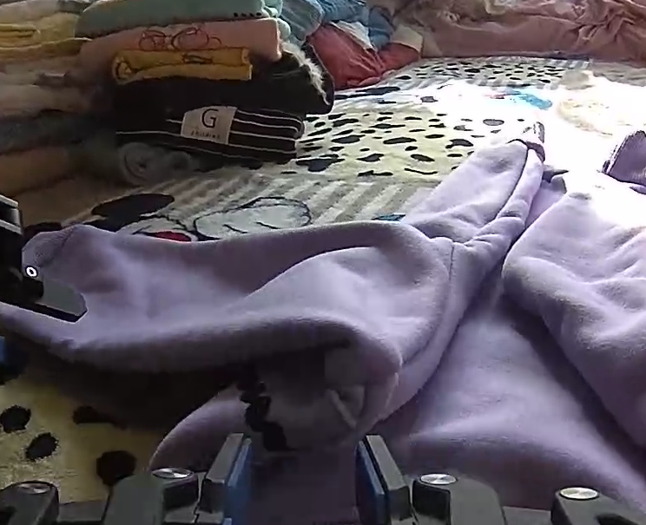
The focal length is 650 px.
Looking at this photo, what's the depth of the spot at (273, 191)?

50.5 cm

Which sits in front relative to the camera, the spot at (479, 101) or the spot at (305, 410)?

the spot at (305, 410)

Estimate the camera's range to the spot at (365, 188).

49.3 cm

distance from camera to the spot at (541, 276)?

27.6 cm

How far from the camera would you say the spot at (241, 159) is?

62.1 cm

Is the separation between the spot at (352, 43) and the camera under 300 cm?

yes

